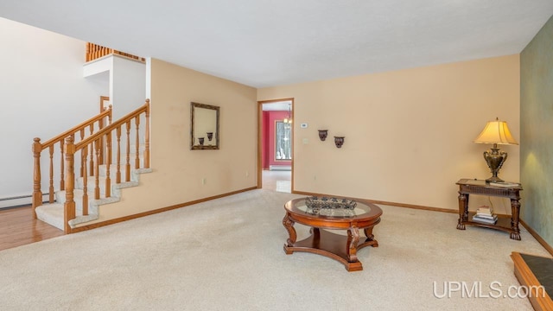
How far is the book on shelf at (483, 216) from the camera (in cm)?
345.3
